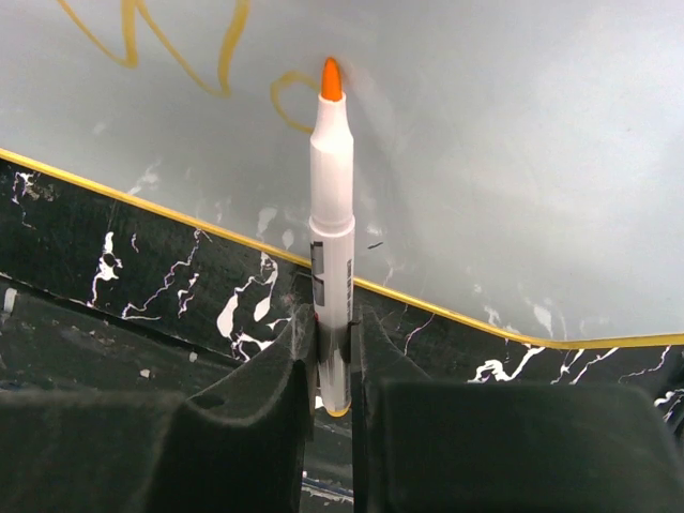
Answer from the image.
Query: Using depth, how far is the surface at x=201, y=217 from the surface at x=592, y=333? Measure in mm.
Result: 154 millimetres
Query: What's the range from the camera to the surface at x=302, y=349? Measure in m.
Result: 0.104 metres
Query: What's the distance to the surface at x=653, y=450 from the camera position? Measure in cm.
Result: 3.0 centimetres
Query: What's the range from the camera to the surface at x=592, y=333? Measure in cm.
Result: 16.2 centimetres
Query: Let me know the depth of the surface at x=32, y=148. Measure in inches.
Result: 6.9 inches
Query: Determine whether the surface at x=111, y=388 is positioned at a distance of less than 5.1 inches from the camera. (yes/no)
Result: No
